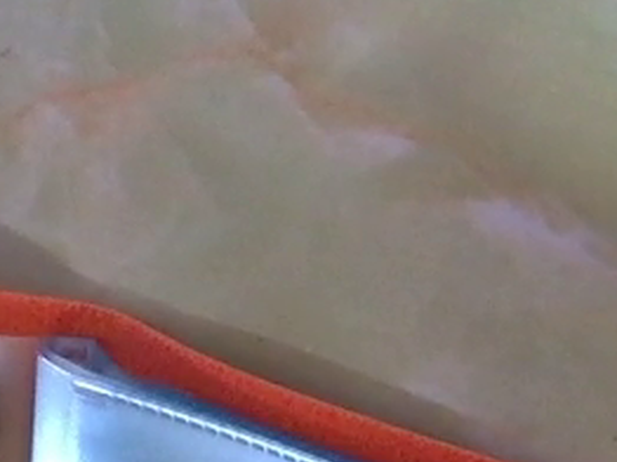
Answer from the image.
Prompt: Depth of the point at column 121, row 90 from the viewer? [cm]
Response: 12.2cm

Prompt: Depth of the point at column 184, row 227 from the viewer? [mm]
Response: 121mm

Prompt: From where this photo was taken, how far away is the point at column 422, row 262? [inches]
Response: 4.2in

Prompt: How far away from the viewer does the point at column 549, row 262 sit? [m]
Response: 0.099m

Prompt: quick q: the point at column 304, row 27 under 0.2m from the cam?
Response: Yes

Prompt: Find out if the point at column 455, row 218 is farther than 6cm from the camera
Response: Yes

